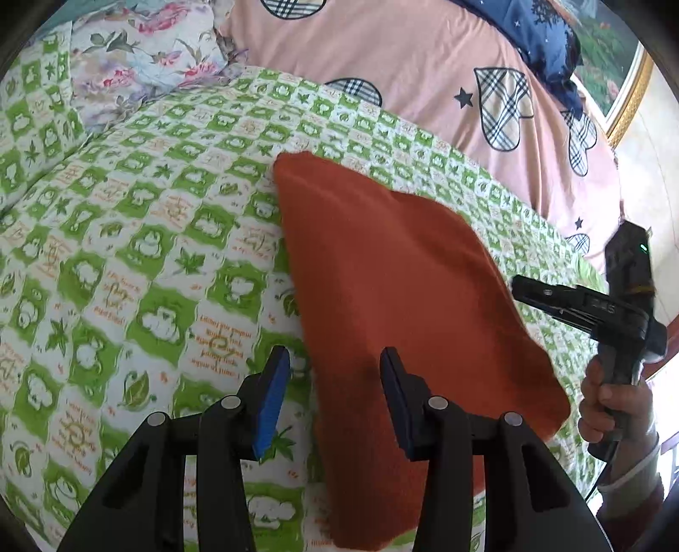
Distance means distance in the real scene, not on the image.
Question: How far is the point at [323, 135] to the point at [325, 316]?
Answer: The distance from the point at [323, 135] to the point at [325, 316] is 30.4 cm.

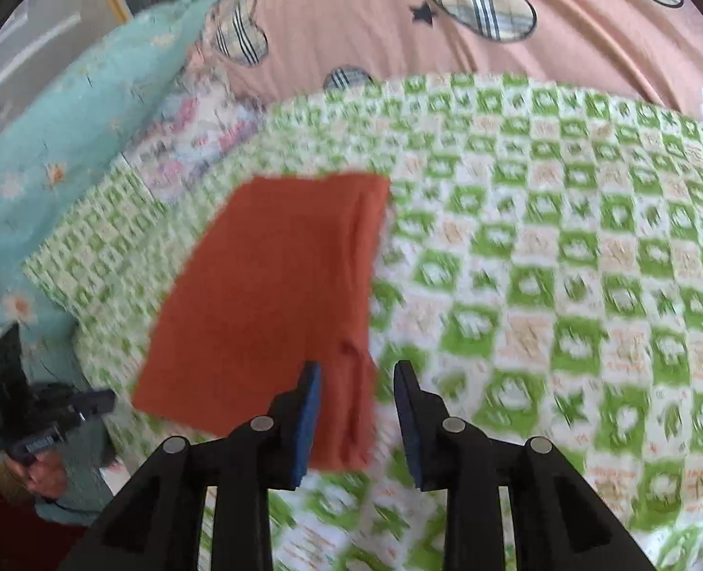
Question: How far is the point at [282, 316] to the point at [129, 146]?
Answer: The distance from the point at [282, 316] to the point at [129, 146] is 67.2 cm.

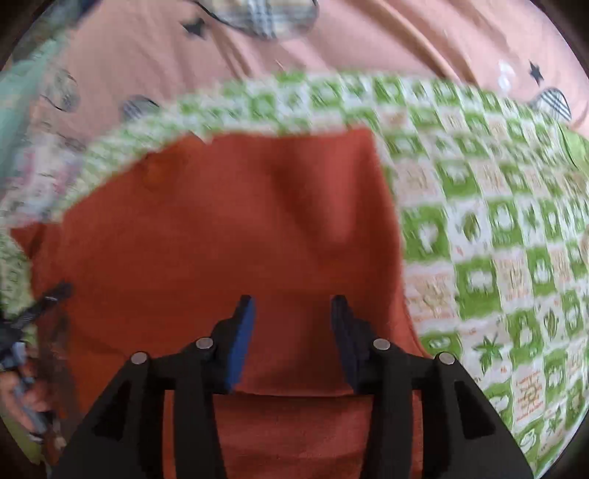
Question: How far is the point at [215, 182] to the point at [361, 336]?
Answer: The distance from the point at [215, 182] to the point at [361, 336] is 18.2 cm.

